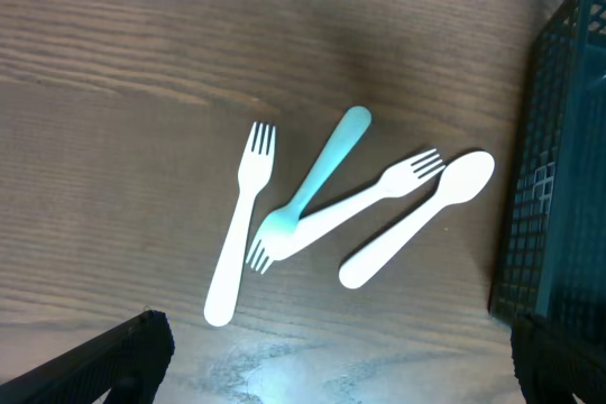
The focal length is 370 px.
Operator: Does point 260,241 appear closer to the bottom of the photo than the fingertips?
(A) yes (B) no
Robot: B
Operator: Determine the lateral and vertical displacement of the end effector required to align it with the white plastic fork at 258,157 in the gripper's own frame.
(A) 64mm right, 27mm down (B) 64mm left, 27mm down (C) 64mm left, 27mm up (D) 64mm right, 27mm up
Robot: B
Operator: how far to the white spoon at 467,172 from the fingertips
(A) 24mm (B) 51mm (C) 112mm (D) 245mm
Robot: D
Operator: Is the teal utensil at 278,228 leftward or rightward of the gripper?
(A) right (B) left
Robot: B
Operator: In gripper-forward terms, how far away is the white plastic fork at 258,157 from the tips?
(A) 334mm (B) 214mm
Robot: B
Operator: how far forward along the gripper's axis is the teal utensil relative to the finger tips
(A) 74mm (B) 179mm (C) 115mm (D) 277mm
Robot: B
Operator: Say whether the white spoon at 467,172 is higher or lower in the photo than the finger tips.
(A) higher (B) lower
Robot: A
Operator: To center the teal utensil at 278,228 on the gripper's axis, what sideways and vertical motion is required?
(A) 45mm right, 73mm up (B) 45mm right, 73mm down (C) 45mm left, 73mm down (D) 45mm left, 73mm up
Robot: C
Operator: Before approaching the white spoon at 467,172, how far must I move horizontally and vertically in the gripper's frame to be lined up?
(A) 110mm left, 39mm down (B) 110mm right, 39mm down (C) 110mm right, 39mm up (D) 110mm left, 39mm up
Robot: B
